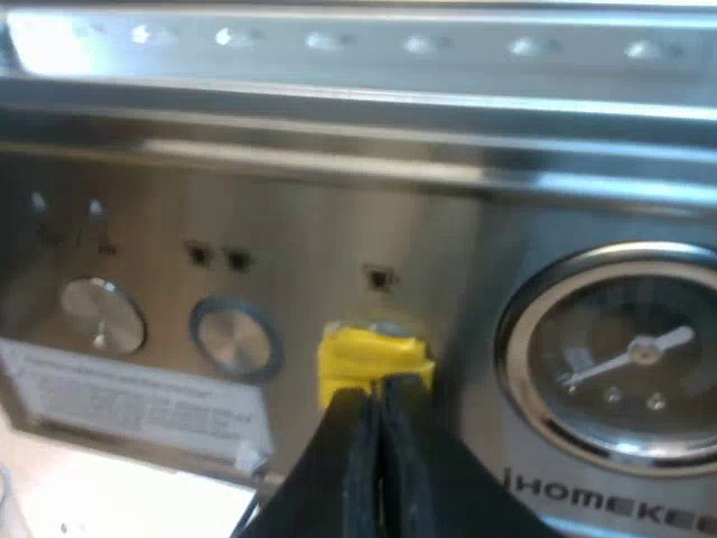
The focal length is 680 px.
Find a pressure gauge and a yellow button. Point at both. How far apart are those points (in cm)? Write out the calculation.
Pressure gauge: at (626, 359), depth ≈ 11.3 cm
Yellow button: at (369, 353), depth ≈ 12.1 cm
Difference in the image plane ≈ 4.2 cm
Depth difference = 12.1 - 11.3 = 0.8 cm
Distance = √(difference in the image plane² + depth difference²) = √(4.2² + 0.8²) = 4.3 cm
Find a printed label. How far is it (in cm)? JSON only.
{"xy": [133, 406], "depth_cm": 15.8}
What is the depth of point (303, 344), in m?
0.130
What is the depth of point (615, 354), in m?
0.114
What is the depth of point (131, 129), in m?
0.109
